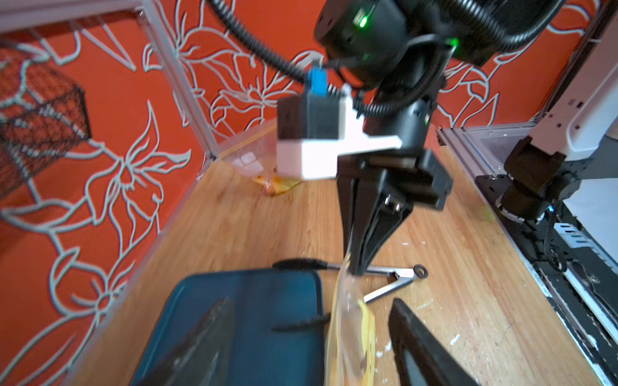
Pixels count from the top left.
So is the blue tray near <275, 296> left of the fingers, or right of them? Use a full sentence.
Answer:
Aligning the TCP with the blue tray near <275, 296> requires a shift to the left.
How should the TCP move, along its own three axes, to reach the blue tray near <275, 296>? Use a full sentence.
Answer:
The TCP reaches the blue tray near <275, 296> after a tool-frame translation of 6.3 cm left, 23.3 cm down and 18.5 cm forward.
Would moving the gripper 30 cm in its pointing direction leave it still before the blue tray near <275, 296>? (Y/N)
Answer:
N
